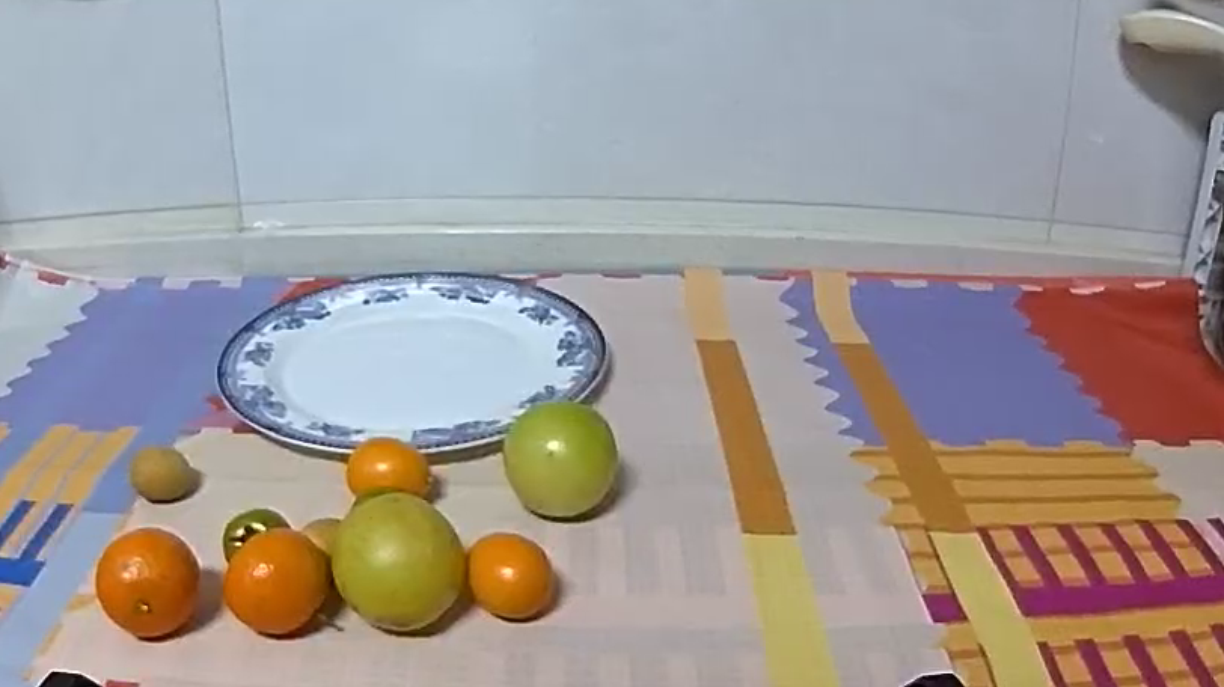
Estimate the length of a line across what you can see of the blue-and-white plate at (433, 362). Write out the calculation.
Real size ≈ 21.8 cm
Edge pixels: (220, 363), (606, 363)
Size in pixels = 606 - 220 = 386 px
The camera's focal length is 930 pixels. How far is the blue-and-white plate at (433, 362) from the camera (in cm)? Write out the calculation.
Depth = focal length × real size / size in pixels = 930 × 21.8 / 386 = 52.5 cm
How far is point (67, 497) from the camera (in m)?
0.42
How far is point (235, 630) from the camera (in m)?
0.34
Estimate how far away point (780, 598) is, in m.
0.35
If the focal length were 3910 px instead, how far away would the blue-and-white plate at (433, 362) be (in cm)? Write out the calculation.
Depth = focal length × real size / size in pixels = 3910 × 21.8 / 386 = 220.8 cm
